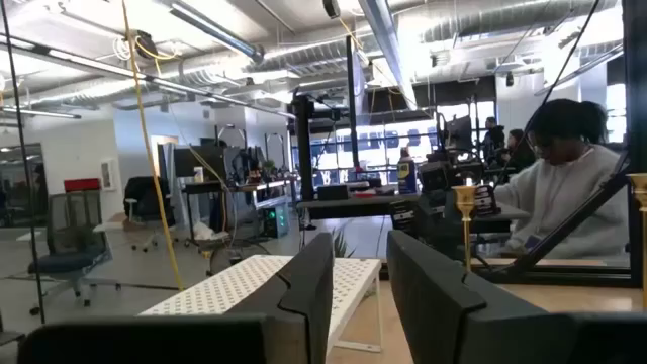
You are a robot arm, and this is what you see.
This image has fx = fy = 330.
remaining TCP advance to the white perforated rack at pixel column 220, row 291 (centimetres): 24
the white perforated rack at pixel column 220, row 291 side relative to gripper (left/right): left
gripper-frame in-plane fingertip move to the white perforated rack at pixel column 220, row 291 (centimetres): left: 14 / down: 21
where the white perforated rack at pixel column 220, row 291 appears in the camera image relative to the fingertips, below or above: below
